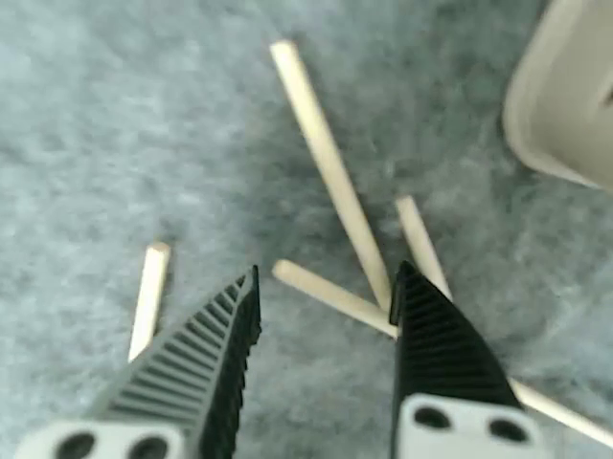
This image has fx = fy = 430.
Along the camera's viewing axis, the surface at (50, 152) is 4.3 inches out.
The depth at the surface at (334, 157) is 4.3 inches.
Seen from the camera, the surface at (309, 311) lies at a depth of 5.1 inches.
From the viewpoint of this photo, the surface at (430, 390) is 3.2 inches away.
